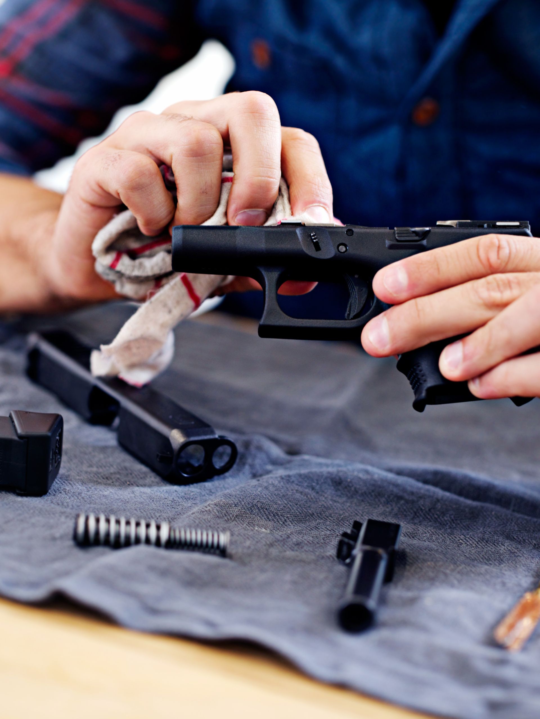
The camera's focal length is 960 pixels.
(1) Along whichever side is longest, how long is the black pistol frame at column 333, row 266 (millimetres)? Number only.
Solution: 180
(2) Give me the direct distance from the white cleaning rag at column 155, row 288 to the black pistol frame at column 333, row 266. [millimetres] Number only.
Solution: 118
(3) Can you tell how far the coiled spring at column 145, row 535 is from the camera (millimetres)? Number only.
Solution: 386
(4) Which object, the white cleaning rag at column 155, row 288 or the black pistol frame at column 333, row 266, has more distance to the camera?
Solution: white cleaning rag
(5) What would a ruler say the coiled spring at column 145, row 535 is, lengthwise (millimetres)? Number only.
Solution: 62
